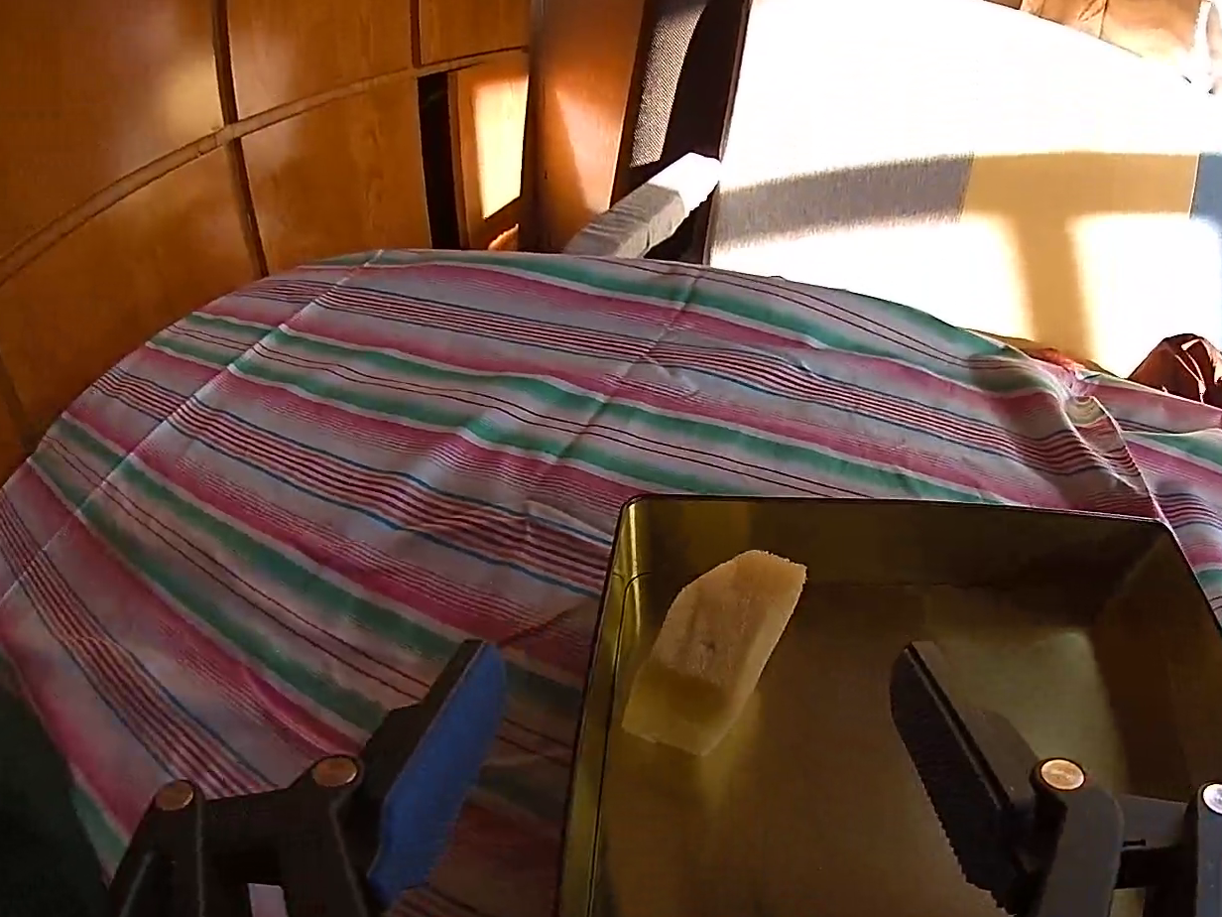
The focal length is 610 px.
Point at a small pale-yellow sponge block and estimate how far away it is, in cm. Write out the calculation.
Position in the image: (720, 662)
Edges: (663, 624), (761, 673)
Span in the image = sqrt((761 - 663)^2 + (673 - 624)^2) = 110 px
True span: about 3.5 cm
Depth = focal length * true span / span in the image = 610 * 3.5 / 110 = 19.4 cm
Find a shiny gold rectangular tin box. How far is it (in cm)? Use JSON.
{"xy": [1185, 582], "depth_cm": 22.3}
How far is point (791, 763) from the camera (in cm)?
21.5
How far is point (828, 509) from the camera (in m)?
0.25
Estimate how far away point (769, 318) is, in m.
0.43
